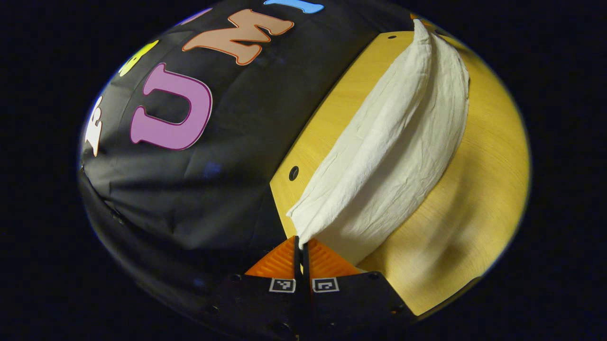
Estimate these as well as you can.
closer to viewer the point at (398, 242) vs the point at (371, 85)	the point at (398, 242)
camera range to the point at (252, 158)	514 mm
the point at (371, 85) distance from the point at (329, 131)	210 mm
